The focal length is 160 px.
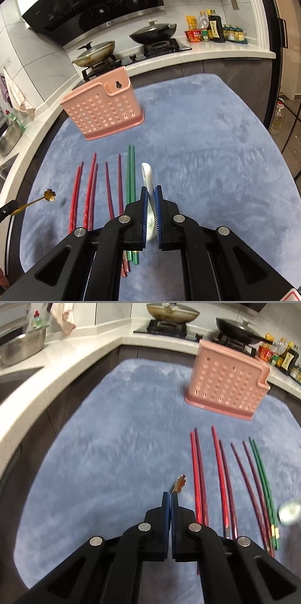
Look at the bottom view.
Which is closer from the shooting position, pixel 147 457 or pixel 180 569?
pixel 180 569

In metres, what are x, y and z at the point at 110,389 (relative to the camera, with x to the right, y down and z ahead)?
(-0.101, -0.155, 0.357)

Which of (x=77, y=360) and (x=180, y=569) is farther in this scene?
(x=77, y=360)

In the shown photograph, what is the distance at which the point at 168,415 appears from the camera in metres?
0.314

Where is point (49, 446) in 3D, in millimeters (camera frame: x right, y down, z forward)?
(-253, -17, 335)

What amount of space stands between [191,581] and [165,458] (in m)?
0.187

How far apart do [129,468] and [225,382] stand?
25.6cm

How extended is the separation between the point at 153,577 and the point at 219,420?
326mm

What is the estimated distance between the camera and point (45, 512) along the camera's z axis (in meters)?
0.181

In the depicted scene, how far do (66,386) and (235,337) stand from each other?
0.905 metres

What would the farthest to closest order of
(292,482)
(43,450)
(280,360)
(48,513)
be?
(280,360) → (43,450) → (292,482) → (48,513)

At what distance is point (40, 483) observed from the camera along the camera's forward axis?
0.206 meters

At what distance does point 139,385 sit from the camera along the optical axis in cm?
37.7

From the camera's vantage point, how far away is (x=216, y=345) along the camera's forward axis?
267 mm

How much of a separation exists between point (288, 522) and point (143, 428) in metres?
0.329

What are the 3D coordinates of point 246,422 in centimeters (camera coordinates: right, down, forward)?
(23.8, -8.0, 33.5)

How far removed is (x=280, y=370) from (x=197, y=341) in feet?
2.360

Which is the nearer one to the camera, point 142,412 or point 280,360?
point 142,412

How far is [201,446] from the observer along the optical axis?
10.72 inches

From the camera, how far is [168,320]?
64.8 cm

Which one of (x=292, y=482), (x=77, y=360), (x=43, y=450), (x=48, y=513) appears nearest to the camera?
(x=48, y=513)

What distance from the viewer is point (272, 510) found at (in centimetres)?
19.7

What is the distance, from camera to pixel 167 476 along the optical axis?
232mm
